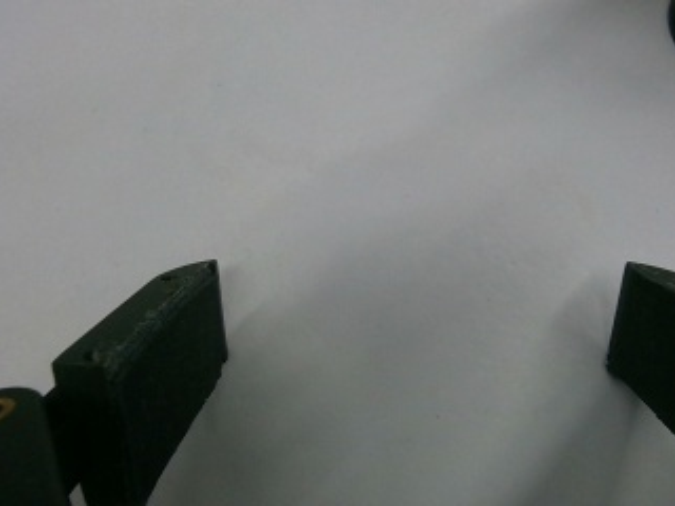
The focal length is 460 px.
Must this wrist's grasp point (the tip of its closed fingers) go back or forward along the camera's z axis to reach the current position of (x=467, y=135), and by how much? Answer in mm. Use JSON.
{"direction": "forward", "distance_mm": 19}

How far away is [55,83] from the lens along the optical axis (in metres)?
0.153

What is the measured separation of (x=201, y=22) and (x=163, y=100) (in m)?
0.038

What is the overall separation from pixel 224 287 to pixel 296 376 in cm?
2.9

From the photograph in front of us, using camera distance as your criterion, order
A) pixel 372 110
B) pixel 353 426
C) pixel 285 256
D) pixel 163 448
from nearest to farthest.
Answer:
1. pixel 163 448
2. pixel 353 426
3. pixel 285 256
4. pixel 372 110

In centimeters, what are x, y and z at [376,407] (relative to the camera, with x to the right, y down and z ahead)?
(0.9, 3.3, 9.8)

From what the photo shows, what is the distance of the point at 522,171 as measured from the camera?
12.3 centimetres

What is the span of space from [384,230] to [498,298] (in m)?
0.033

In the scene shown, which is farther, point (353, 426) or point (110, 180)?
point (110, 180)

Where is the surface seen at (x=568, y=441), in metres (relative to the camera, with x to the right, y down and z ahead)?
(0.048, 0.039, 0.091)

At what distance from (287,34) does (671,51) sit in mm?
128

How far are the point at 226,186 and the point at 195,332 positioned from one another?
0.191 feet

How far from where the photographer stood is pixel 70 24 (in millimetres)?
167

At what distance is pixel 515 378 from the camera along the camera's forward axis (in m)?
0.098

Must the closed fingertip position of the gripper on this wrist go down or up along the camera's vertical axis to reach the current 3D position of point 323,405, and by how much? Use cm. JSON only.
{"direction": "down", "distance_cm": 2.6}

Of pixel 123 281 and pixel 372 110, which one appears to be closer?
pixel 123 281

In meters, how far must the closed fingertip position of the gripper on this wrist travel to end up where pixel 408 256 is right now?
0.007

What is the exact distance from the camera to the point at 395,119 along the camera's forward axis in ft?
0.443

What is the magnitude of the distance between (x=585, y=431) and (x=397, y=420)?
0.129 feet

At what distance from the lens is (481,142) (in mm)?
129

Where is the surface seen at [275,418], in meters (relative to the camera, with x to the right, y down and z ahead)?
(-0.013, 0.035, 0.098)

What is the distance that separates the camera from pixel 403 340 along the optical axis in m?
0.104

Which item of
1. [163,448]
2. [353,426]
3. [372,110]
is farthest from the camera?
[372,110]

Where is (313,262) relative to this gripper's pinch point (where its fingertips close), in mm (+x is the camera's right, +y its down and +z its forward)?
(-26, -4, 4)

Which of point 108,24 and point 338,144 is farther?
point 108,24

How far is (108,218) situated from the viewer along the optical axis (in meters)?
0.126

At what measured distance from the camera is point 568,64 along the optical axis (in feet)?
0.461
